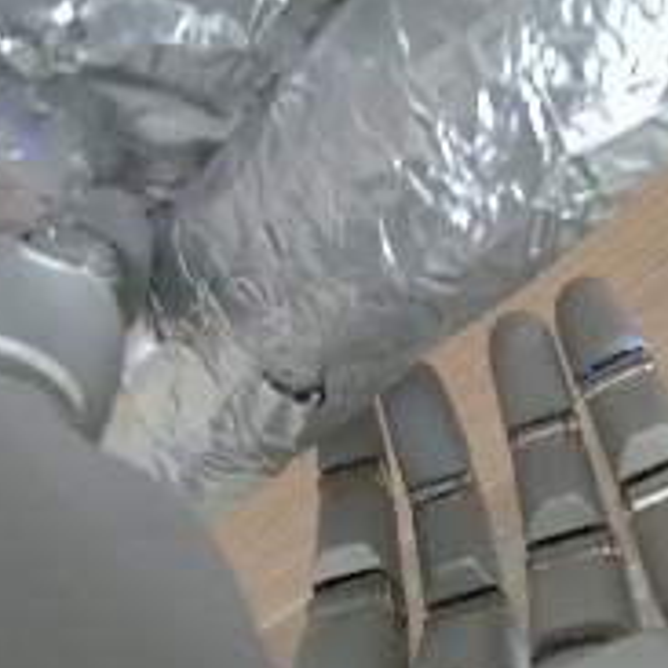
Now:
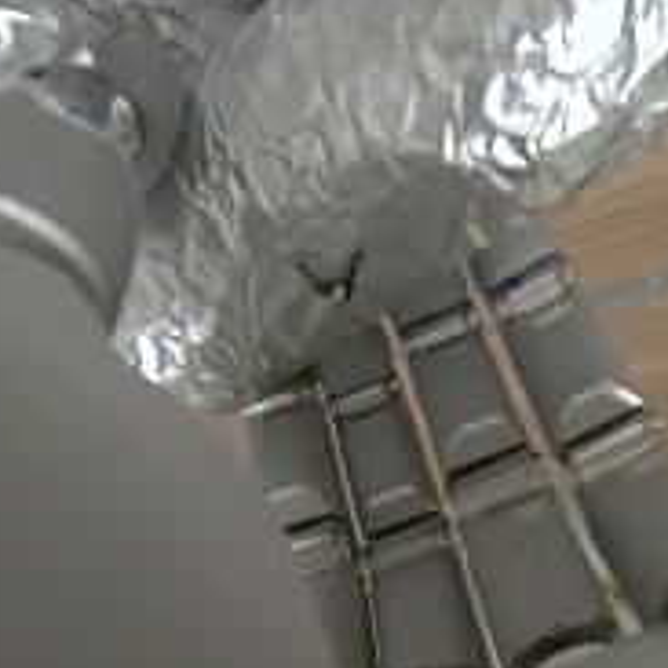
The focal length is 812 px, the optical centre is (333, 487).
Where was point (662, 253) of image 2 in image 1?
out of view
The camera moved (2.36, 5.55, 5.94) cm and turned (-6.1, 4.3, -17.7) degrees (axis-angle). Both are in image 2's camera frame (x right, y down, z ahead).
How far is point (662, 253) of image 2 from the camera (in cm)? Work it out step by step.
In image 1: out of view, so can't triangulate
Depth by eye ≈ 30.6 cm
